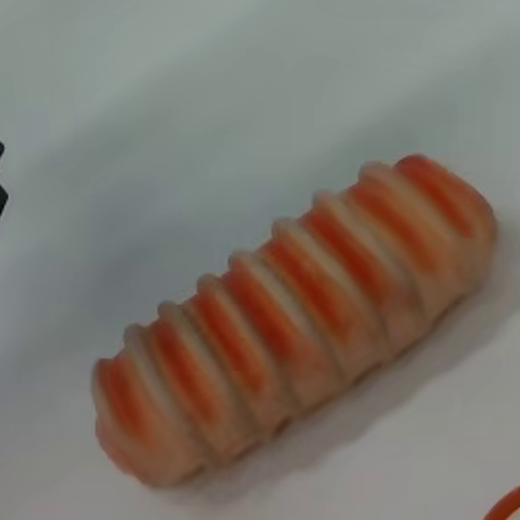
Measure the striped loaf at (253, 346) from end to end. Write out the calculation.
Physical size ≈ 15.5 cm
Endpoints: (106, 449), (475, 191)
Apparent size = √((475 − 106)² + (449 − 191)²) = 450 px
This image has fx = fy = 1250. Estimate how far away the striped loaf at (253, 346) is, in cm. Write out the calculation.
Depth = focal length × physical size / apparent size = 1250 × 15.5 / 450 = 43.1 cm
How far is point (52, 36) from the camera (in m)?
0.784
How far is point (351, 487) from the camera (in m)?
0.397
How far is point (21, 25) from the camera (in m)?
0.821
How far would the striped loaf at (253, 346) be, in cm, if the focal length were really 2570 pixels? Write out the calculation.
Depth = focal length × physical size / apparent size = 2570 × 15.5 / 450 = 88.5 cm
